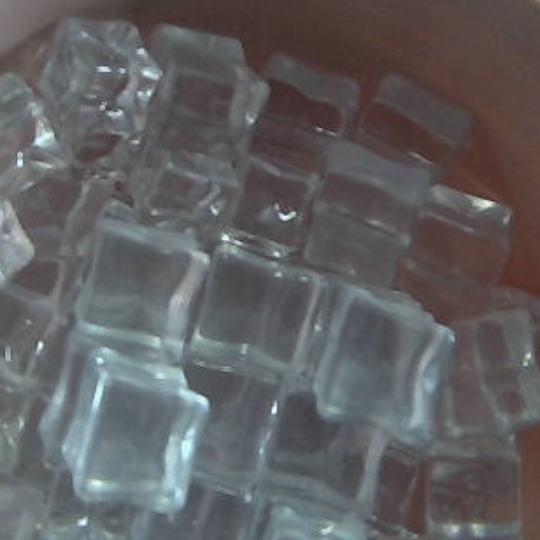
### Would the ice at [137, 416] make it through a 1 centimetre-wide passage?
nope

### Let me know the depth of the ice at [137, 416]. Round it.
about 16 centimetres

